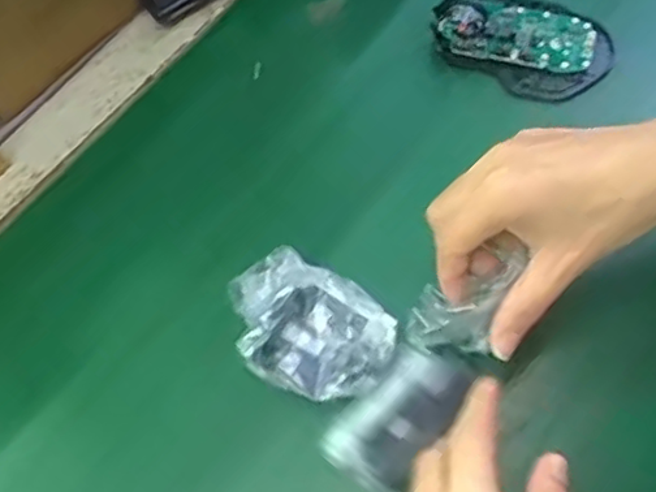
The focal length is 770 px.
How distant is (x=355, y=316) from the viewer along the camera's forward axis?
16.44 inches

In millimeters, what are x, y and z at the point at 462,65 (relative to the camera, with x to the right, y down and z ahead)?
(91, -121, 506)

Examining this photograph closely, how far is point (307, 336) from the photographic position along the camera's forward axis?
1.368ft

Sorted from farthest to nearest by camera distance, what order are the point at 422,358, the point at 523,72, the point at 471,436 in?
the point at 523,72 > the point at 422,358 > the point at 471,436

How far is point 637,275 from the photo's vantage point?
440mm

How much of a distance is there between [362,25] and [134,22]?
0.541 feet

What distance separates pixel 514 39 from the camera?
19.62 inches

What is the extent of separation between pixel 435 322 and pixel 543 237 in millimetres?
68

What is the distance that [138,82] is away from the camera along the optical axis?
1.727 feet

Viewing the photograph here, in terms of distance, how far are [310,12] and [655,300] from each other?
0.299 meters

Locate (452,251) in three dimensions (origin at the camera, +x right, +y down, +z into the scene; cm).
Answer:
(6.0, 0.3, 37.2)

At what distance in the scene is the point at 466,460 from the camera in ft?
1.080

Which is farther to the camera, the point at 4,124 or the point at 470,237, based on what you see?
the point at 4,124

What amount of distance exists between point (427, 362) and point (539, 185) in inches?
4.15

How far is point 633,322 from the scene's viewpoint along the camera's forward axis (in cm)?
45.7

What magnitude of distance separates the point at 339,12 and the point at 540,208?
0.804ft

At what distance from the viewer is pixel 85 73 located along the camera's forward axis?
53.6 centimetres

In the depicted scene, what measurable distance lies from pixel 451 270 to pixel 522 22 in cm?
21.8

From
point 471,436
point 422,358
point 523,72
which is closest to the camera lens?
point 471,436

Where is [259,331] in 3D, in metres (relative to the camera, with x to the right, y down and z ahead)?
(-0.034, 0.043, 0.398)

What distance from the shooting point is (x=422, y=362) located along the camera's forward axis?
1.269 feet

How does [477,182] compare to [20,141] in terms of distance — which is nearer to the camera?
[477,182]

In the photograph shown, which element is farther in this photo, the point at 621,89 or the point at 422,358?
the point at 621,89
